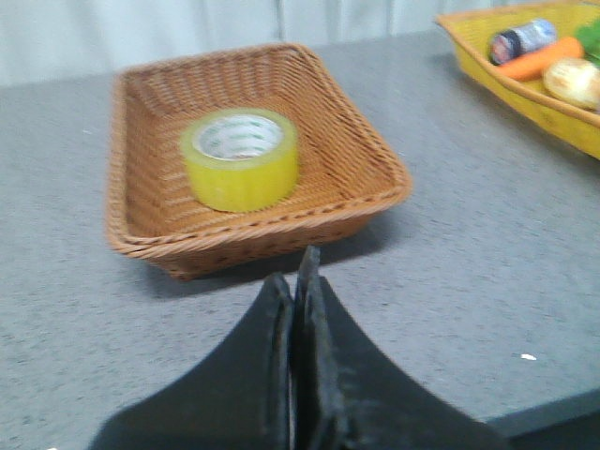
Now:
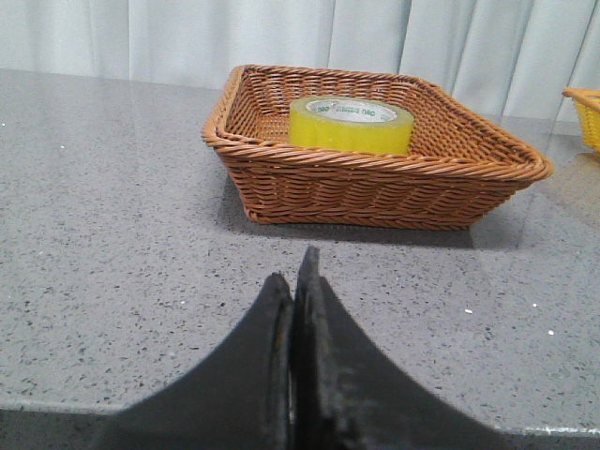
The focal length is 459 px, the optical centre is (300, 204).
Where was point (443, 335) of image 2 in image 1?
hidden
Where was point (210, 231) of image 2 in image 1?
[142, 304]
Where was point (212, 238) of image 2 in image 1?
[145, 314]
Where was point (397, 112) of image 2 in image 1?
[282, 128]
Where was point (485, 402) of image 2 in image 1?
hidden
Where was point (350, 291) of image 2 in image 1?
hidden
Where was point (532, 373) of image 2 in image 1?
hidden
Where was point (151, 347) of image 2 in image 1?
out of view
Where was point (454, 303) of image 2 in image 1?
hidden
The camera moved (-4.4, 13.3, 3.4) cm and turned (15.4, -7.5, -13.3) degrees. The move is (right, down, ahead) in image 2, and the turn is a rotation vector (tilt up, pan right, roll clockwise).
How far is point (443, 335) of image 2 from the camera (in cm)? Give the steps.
In image 1: hidden, so can't triangulate
Estimated depth: about 24.3 cm
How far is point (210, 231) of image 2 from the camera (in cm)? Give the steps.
In image 1: (142, 304)
Lens distortion: small
Corrected for the turn = (142, 304) rotated by (-15.4, 7.5, 13.3) degrees = (162, 401)
Disparity in y = 401 - 231 = 170 px
Pixels from centre = 401 - 204 = 197 px
Depth = (focal length * move down - pixels from centre * move ahead) / disparity = (459 * 13.3 - 197 * 3.4) / 170 = (6104.7 - 669.8) / 170 = 5434.9 / 170 = 32.0 cm
